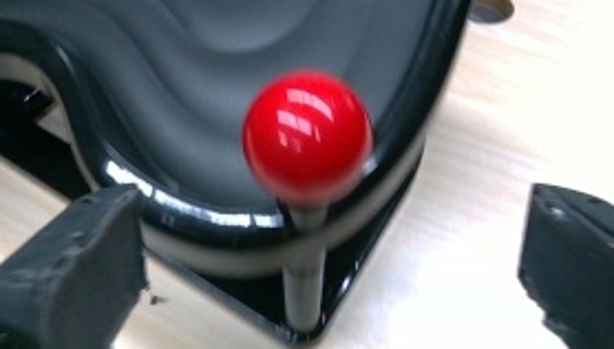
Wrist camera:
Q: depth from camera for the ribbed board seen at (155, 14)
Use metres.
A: 0.184 m.
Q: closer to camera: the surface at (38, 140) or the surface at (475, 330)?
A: The surface at (475, 330).
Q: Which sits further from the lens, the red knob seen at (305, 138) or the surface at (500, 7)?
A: The surface at (500, 7).
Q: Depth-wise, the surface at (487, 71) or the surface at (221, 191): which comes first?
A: The surface at (221, 191).
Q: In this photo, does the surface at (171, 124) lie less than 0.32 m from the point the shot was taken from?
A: Yes.
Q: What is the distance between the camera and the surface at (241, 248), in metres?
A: 0.147 m.
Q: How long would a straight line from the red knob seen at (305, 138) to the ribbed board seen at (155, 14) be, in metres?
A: 0.109 m.
